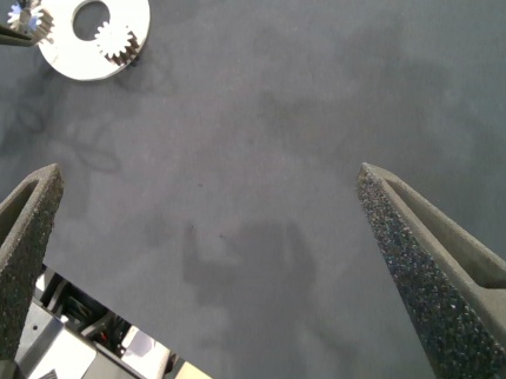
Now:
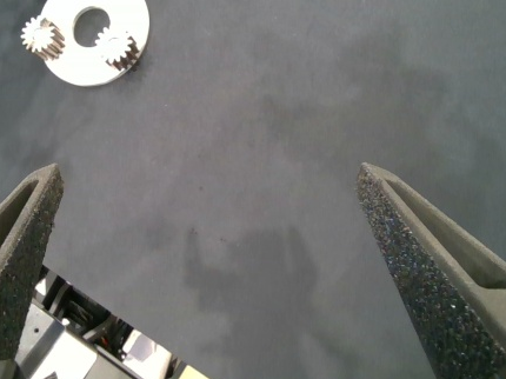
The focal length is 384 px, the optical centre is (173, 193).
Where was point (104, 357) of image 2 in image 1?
[103, 354]
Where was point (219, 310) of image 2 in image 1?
[218, 307]
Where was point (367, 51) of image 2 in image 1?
[369, 45]
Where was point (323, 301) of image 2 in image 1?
[322, 299]
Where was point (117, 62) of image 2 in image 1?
[116, 57]
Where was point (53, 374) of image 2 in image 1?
[52, 372]
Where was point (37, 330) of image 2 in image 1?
[35, 327]
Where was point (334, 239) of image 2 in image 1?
[335, 236]
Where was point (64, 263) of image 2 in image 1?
[62, 260]
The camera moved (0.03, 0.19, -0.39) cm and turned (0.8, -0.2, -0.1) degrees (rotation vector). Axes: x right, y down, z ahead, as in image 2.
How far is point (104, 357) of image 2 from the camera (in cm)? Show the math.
Same point in image 1: (103, 354)
Lens distortion: small
Without the rotation = (103, 354) rotated by (-0.8, 0.2, 0.1) degrees = (104, 360)
Parallax in y = 360 - 357 = 3 px, too small to triangulate
Depth ≈ 42.9 cm
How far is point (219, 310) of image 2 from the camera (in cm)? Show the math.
Same point in image 1: (218, 307)
Lens distortion: small
Without the rotation = (218, 307) rotated by (-0.8, 0.2, 0.1) degrees = (219, 313)
Parallax in y = 313 - 310 = 3 px, too small to triangulate
Depth ≈ 39.5 cm
